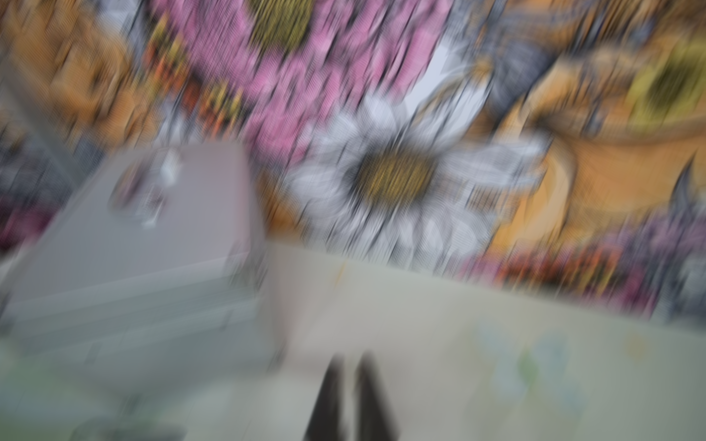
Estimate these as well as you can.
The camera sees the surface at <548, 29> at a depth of 21.2 centimetres.
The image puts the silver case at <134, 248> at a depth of 18.5 centimetres.
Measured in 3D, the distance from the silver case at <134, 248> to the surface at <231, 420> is 17.9 centimetres.
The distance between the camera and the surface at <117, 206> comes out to 21.2 centimetres.
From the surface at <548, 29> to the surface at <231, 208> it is 30.8 centimetres.
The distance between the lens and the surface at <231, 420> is 24.4 centimetres.
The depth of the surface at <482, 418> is 24.9 centimetres.
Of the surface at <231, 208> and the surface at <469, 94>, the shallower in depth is the surface at <231, 208>.
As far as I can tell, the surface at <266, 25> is 26.6 centimetres from the camera.
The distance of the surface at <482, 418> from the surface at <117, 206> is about 38.9 centimetres.
